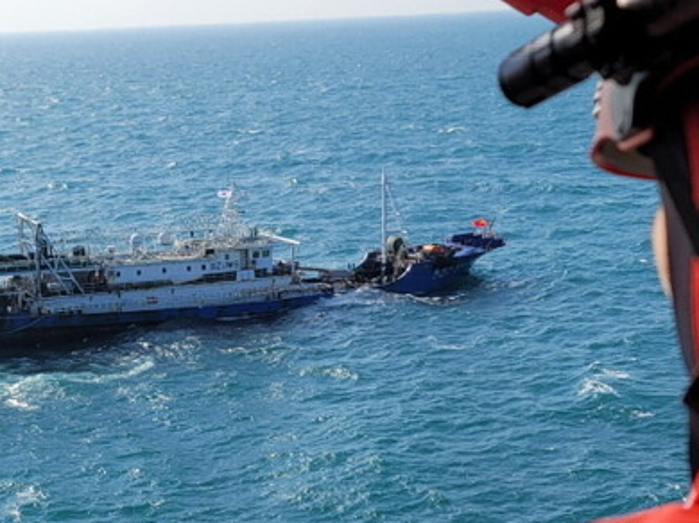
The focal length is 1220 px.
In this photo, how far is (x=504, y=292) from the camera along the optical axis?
68.0 metres

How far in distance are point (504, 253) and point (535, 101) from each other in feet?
257

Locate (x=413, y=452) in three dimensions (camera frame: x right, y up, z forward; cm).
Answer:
(233, -699, 4428)

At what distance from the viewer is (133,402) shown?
49961mm

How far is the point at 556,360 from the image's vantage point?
55.6 m

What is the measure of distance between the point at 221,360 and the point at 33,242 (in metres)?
13.8

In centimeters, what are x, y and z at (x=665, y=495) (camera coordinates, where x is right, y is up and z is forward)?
(1024, -757, 3927)

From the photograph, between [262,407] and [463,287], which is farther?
[463,287]

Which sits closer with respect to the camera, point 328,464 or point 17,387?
point 328,464

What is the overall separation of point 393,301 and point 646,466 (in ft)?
81.2

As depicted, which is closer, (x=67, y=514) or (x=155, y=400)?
(x=67, y=514)

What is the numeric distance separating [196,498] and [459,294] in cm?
2884

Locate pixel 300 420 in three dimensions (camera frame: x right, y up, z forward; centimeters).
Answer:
(-195, -628, 4791)

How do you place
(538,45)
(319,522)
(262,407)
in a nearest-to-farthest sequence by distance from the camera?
(538,45), (319,522), (262,407)

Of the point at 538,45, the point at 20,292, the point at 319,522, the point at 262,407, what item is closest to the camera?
the point at 538,45

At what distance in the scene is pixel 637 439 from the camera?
44.7m

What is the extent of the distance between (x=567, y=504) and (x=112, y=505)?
15035 millimetres

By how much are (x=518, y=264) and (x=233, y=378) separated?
28984 millimetres

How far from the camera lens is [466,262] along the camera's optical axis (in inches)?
2686

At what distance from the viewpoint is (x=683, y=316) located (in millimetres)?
2277

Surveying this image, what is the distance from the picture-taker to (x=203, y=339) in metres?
58.1

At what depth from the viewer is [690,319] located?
2.24 meters

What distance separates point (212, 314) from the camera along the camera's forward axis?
60.7m
